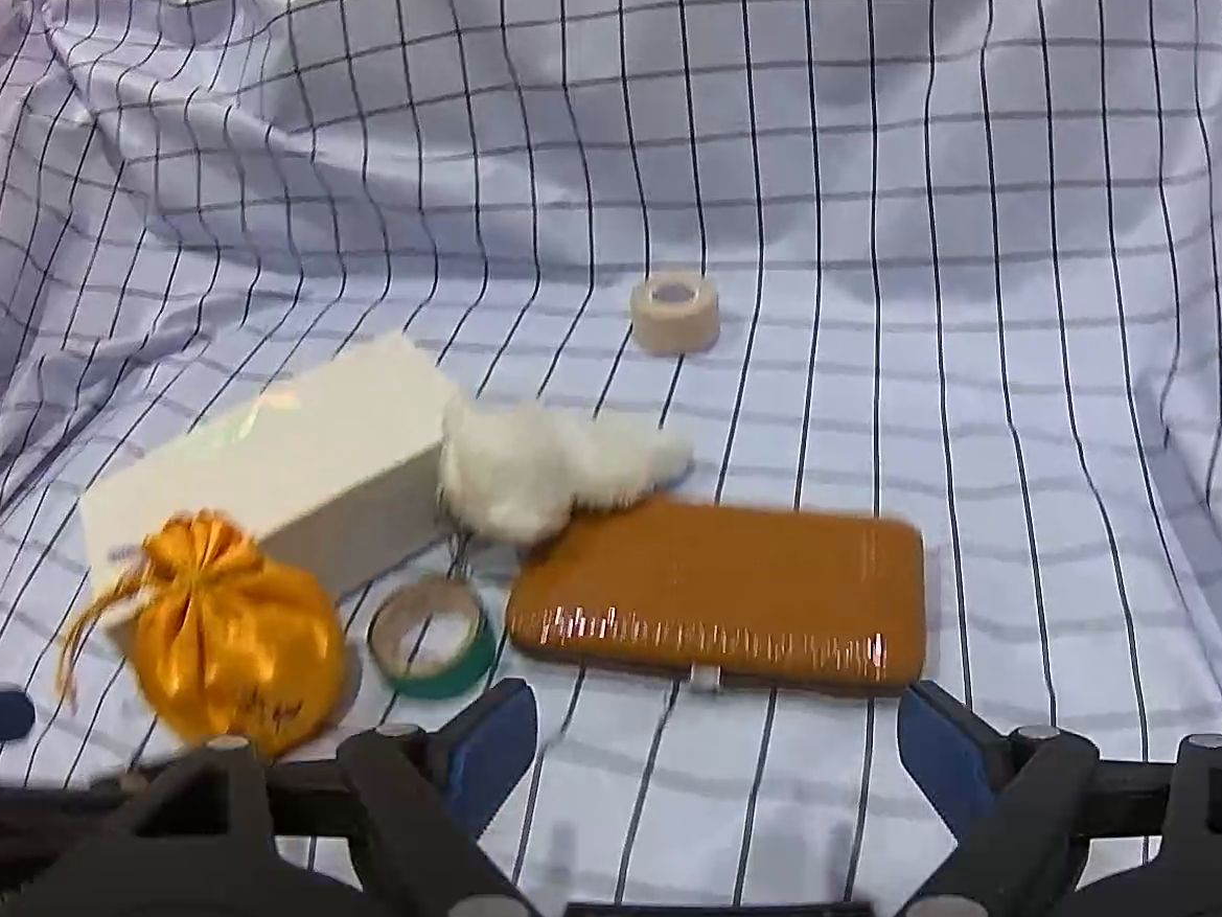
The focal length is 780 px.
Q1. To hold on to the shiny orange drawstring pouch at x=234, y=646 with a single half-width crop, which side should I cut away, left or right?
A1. Right.

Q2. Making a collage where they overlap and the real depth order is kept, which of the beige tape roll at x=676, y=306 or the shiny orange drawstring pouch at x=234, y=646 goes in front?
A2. The shiny orange drawstring pouch.

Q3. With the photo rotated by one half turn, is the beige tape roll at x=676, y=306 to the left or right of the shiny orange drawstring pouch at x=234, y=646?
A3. Left.

